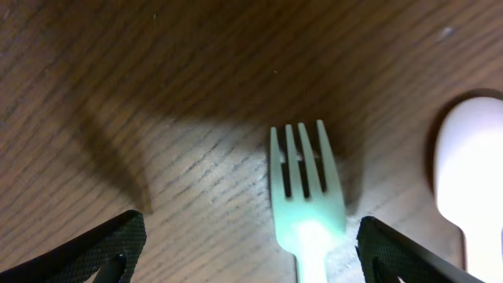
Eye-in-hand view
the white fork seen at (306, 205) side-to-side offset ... Right 2.0 centimetres
